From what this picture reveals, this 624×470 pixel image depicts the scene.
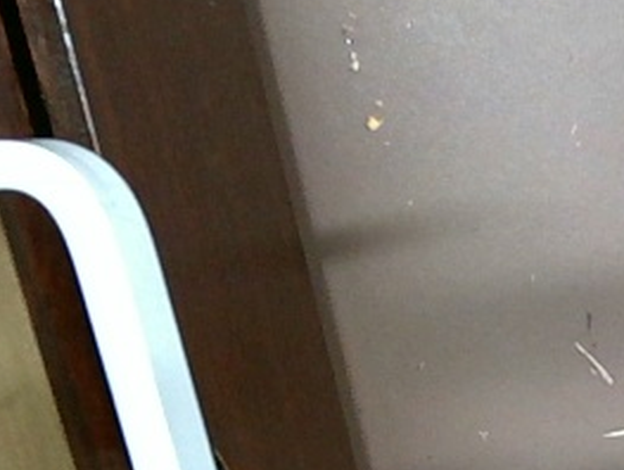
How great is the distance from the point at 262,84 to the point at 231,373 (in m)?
0.10

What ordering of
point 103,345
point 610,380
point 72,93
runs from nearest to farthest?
1. point 103,345
2. point 72,93
3. point 610,380

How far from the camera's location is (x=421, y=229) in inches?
11.20

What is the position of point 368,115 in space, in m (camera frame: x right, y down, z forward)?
(0.018, -0.037, 0.284)

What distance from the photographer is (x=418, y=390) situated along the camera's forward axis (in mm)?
293

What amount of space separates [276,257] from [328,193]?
3.8 centimetres

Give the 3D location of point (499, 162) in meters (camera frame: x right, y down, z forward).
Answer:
(0.057, -0.022, 0.274)

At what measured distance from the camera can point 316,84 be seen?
28.8cm

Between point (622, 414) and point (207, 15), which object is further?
point (622, 414)

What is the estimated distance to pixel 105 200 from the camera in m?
0.14

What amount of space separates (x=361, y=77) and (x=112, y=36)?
0.10 meters

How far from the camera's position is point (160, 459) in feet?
0.47

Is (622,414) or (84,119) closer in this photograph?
(84,119)

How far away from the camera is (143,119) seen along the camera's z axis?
201 mm

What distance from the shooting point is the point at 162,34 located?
0.722 ft

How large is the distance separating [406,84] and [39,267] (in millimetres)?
146

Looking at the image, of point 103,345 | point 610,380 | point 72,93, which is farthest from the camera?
point 610,380

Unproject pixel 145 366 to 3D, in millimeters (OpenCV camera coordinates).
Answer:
(-24, 20, 140)

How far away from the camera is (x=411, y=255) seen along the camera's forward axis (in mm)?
287

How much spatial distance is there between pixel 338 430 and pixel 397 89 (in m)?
0.11

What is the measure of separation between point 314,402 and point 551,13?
0.13 meters

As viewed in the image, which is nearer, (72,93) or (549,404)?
(72,93)

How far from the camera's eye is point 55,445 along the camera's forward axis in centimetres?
15.8
